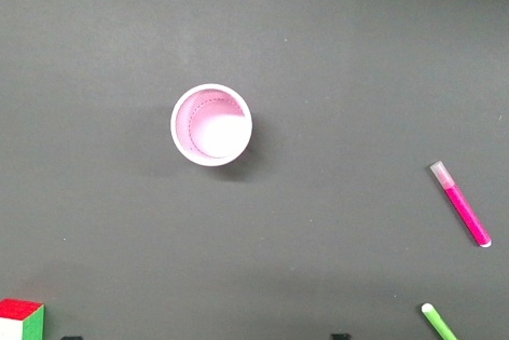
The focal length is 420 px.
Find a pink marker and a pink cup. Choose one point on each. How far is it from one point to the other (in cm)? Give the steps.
Pink marker: pixel (461, 205), depth ≈ 54.8 cm
Pink cup: pixel (211, 124), depth ≈ 55.4 cm
Gap across the image ≈ 34.5 cm
Depth gap = 55.4 − 54.8 = 0.6 cm
Distance = √(gap across the image² + depth gap²) = √(34.5² + 0.6²) = 34.5 cm
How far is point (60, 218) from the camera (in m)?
0.586
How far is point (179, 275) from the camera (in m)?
0.588
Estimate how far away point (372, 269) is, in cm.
57.4
